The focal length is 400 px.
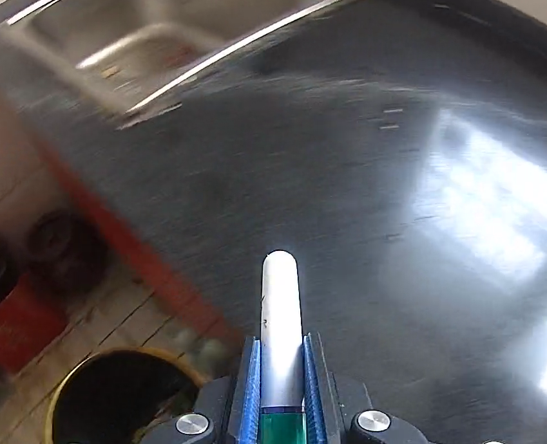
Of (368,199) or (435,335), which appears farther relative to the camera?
(368,199)

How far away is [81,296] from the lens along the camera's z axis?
1.069m

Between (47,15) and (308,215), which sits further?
(47,15)

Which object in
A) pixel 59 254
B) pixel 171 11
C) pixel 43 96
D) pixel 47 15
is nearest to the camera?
pixel 43 96

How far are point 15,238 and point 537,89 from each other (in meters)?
1.269

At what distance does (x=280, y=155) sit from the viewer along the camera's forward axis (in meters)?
0.299

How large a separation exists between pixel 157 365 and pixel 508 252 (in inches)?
17.71

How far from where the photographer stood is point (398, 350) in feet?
0.697

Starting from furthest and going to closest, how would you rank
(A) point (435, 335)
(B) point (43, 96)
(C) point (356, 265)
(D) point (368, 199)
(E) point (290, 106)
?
1. (B) point (43, 96)
2. (E) point (290, 106)
3. (D) point (368, 199)
4. (C) point (356, 265)
5. (A) point (435, 335)

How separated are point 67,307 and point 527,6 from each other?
1.284 m

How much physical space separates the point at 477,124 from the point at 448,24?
0.677 feet

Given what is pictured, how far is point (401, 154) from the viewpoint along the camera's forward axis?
0.298m

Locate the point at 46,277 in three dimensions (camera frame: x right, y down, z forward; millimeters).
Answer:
(-620, 141, 945)

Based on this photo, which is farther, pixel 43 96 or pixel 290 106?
pixel 43 96

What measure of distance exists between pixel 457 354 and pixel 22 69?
56.2cm

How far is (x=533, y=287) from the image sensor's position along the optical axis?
230mm

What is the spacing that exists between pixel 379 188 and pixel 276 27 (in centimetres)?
23.7

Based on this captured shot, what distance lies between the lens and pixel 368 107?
0.330 meters

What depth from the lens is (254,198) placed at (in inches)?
10.88

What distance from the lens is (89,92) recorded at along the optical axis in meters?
0.351

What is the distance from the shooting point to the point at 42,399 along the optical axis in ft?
2.917

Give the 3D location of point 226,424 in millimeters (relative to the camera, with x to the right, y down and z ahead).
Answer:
(-11, 44, 79)

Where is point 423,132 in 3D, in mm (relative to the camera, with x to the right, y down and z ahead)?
(126, -78, 313)
